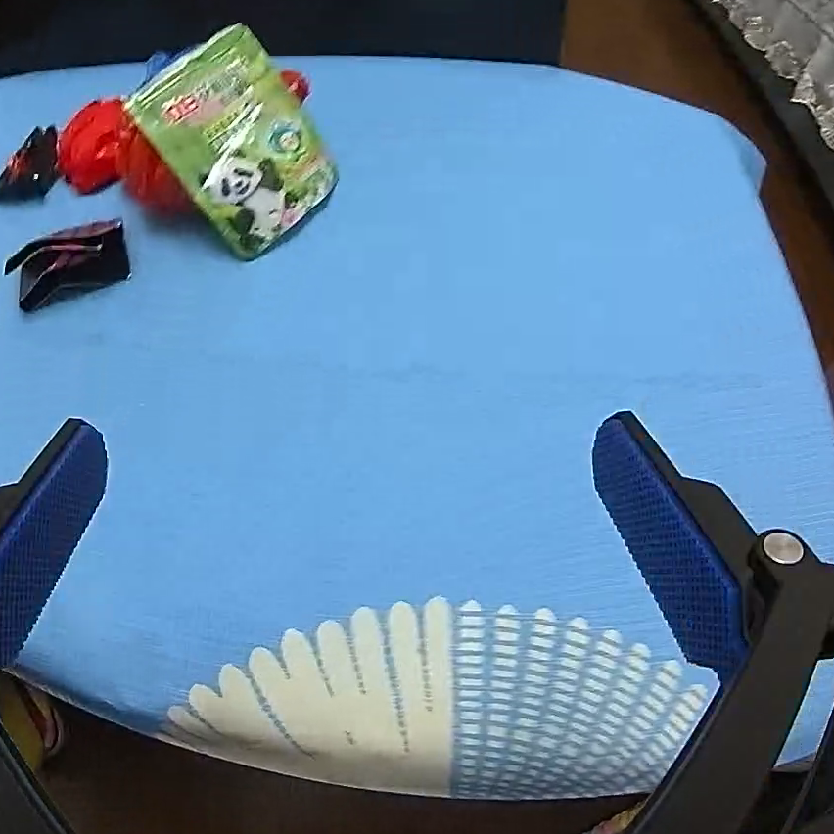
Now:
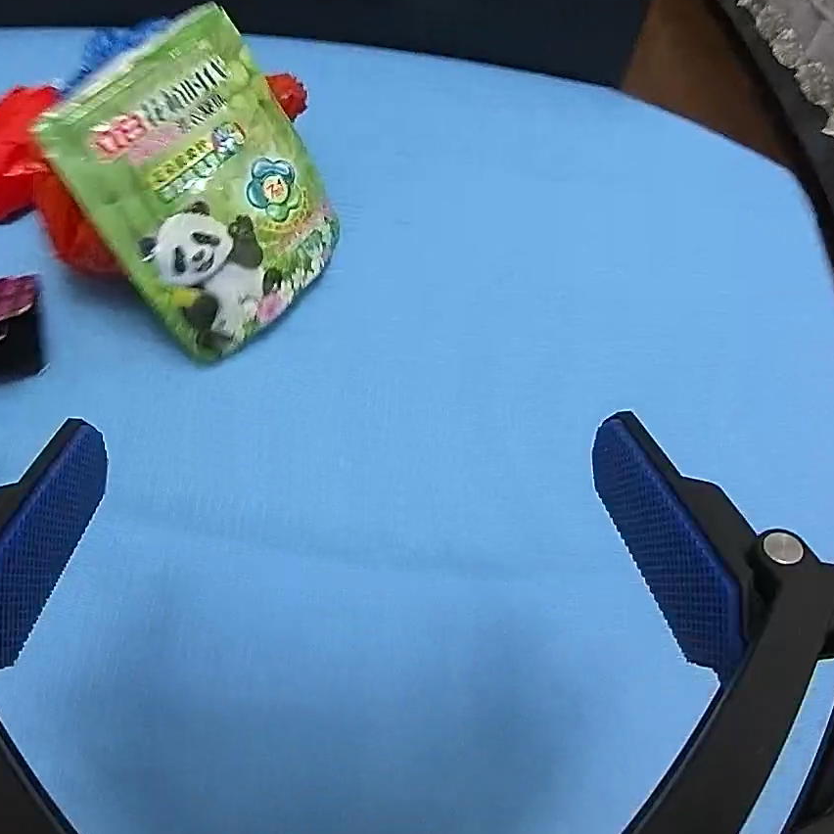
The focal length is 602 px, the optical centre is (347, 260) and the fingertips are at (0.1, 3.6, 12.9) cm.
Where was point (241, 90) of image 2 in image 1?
[261, 78]
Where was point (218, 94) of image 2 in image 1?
[246, 80]
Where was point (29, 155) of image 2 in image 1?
[112, 138]
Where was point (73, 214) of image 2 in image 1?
[152, 160]
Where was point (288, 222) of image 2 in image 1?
[299, 162]
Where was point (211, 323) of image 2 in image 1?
[249, 229]
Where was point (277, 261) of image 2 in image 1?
[293, 187]
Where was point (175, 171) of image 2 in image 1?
[220, 131]
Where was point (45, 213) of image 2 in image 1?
[126, 174]
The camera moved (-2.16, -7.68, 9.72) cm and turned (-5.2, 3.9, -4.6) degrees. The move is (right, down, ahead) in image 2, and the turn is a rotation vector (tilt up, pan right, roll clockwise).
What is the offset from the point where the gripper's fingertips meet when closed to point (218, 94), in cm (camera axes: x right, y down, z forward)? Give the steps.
In image 1: (246, 80)
Lens distortion: small
Corrected for the turn = (246, 80) rotated by (5.2, -3.9, 4.6) degrees = (217, 6)
Disparity in y = 6 - 94 = -88 px
Pixels from centre = 6 - 260 = -254 px
Depth = (focal length × move down - pixels from centre × move ahead) / disparity = (602 × (-7.68) - (-254) × 9.72) / (-88) = (-4623.36 - (-2468.88)) / (-88) = -2154.48 / (-88) = 24.5 cm
Right of the camera ≈ -5.4 cm
Down from the camera ≈ -7.0 cm
From the fingertips = (right, down, depth) - fingertips = (-5.4, -7.0, 24.5) - (0.1, 3.6, 12.9) = (-5.5, -10.6, 11.6) cm
Is that point where the fingertips would close? no
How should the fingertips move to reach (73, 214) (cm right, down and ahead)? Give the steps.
In image 1: (152, 160)
Lens distortion: large, but it has little effect on this depth
Corrected for the turn = (152, 160) rotated by (5.2, -3.9, 4.6) degrees = (112, 82)
Disparity in y = 82 - 214 = -132 px
Pixels from centre = 82 - 260 = -178 px
Depth = (focal length × move down - pixels from centre × move ahead) / disparity = (602 × (-7.68) - (-178) × 9.72) / (-132) = (-4623.36 - (-1730.16)) / (-132) = -2893.2 / (-132) = 21.9 cm
Right of the camera ≈ -10.8 cm
Down from the camera ≈ -1.8 cm
From the fingertips = (right, down, depth) - fingertips = (-10.8, -1.8, 21.9) - (0.1, 3.6, 12.9) = (-10.9, -5.4, 9.0) cm
Is that point where the fingertips would close? no
